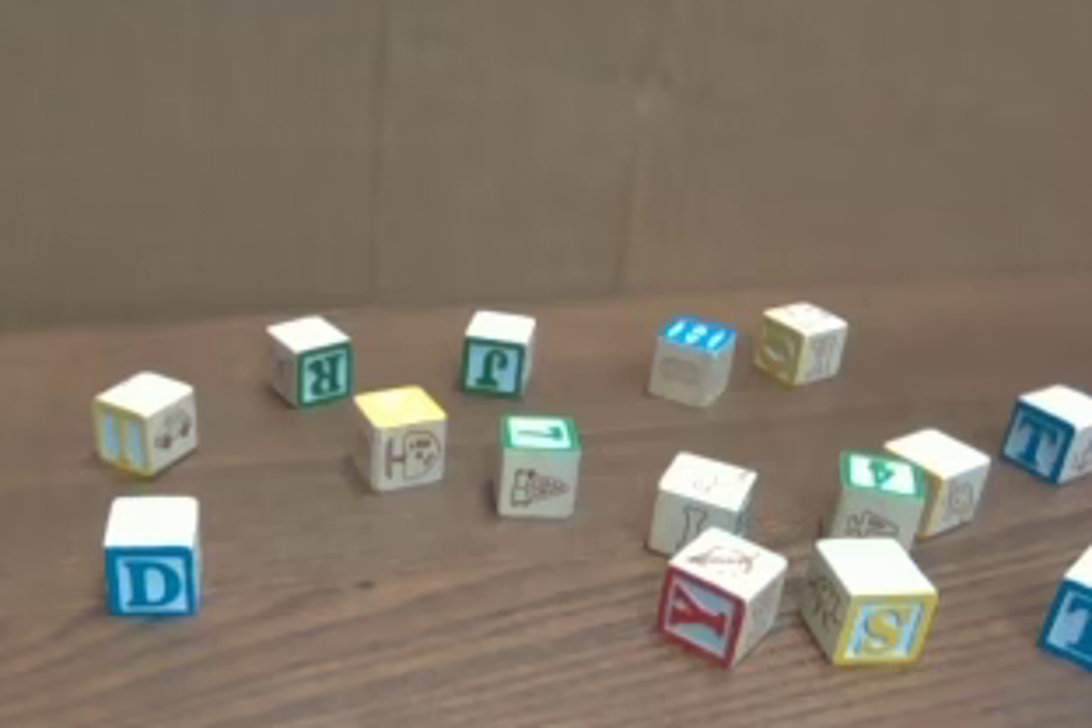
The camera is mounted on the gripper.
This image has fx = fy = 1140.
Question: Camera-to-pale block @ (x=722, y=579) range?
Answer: 36.8 cm.

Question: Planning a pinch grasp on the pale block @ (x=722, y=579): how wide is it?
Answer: 3.6 cm.

